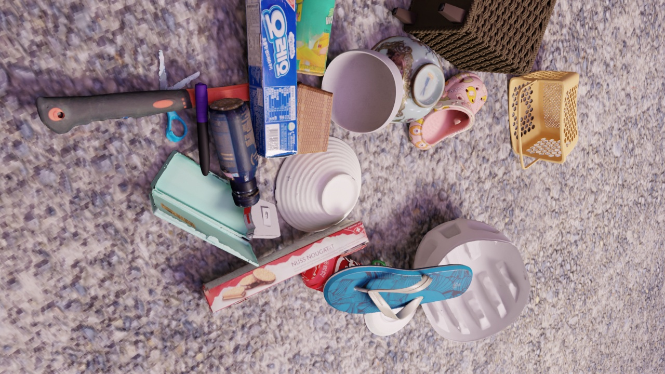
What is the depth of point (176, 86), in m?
0.648
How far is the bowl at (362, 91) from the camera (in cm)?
77.5
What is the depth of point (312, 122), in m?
0.722
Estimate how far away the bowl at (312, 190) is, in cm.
82.0
